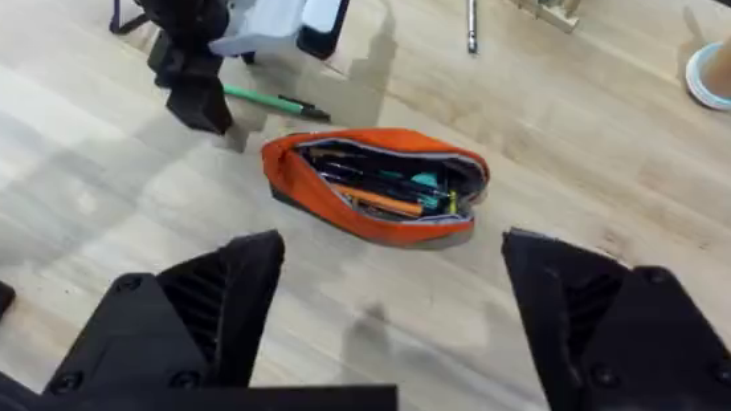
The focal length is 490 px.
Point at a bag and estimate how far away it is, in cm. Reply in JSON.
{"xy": [391, 183], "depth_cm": 50.5}
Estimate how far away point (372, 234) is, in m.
0.487
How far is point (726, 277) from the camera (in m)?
0.526
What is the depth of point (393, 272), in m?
0.517
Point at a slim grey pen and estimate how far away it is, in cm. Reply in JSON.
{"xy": [470, 32], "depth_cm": 57.6}
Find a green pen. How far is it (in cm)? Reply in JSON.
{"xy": [297, 108], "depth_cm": 54.6}
